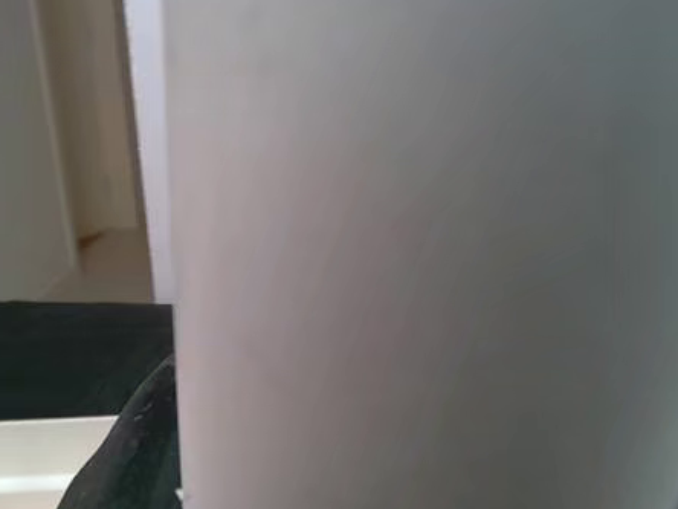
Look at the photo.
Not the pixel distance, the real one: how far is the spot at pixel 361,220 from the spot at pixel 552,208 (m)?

Best guess: 0.014 m.

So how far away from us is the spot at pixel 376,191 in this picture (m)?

Approximately 0.048 m.

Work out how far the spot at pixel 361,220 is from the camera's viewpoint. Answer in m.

The camera is 0.049 m from the spot at pixel 361,220.

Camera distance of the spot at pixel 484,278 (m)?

Estimated at 0.049 m.

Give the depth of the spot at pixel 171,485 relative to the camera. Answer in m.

About 0.061 m from the camera.

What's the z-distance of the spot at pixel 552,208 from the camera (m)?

The depth is 0.048 m.

